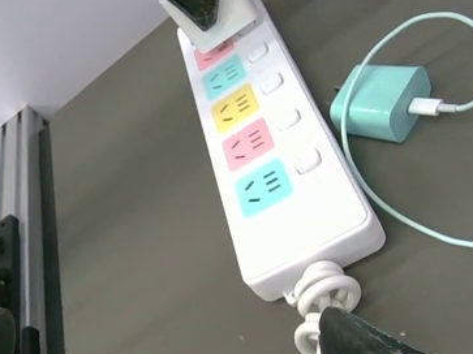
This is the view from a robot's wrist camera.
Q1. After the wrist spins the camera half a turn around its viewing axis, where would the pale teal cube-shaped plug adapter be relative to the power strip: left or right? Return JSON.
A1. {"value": "left"}

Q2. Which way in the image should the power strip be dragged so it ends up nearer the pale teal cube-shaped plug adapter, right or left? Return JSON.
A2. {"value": "right"}

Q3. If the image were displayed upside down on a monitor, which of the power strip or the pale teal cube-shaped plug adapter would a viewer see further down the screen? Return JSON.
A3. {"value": "the pale teal cube-shaped plug adapter"}

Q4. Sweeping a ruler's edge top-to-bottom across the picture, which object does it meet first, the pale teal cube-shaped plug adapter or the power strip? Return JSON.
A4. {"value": "the pale teal cube-shaped plug adapter"}

